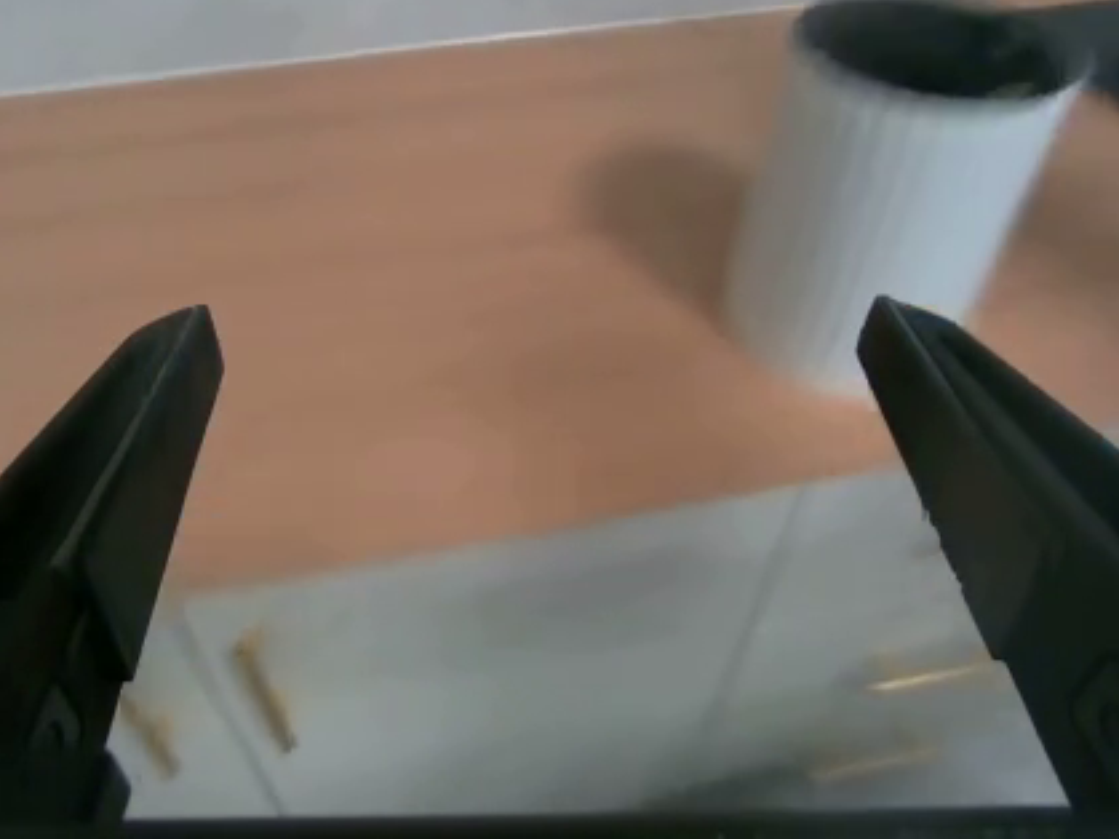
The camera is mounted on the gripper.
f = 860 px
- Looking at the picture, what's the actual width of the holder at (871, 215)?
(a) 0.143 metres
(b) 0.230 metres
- a
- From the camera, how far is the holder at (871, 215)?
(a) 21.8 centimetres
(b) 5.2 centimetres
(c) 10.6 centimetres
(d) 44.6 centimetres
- d
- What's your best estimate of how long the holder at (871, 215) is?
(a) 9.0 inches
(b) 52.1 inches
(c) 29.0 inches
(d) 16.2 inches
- a
